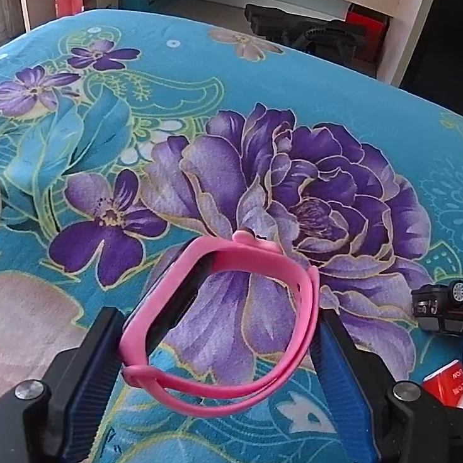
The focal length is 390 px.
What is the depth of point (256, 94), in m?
0.307
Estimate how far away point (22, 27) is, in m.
1.173
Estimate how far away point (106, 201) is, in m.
0.216
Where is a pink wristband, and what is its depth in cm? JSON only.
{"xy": [246, 253], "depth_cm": 12.3}
